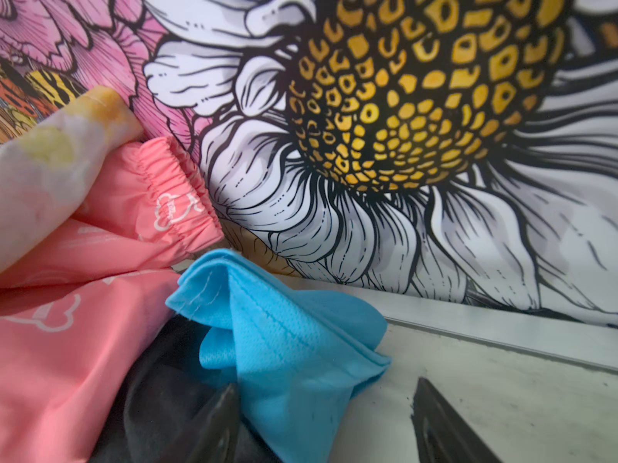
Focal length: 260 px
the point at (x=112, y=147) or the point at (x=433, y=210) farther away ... the point at (x=112, y=147)
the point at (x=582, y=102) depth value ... 7 cm
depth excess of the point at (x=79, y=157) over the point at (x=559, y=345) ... 3 cm
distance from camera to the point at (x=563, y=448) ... 10 cm
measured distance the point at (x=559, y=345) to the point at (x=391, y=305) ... 10 cm
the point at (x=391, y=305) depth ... 20 cm
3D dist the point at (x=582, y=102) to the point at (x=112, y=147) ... 23 cm
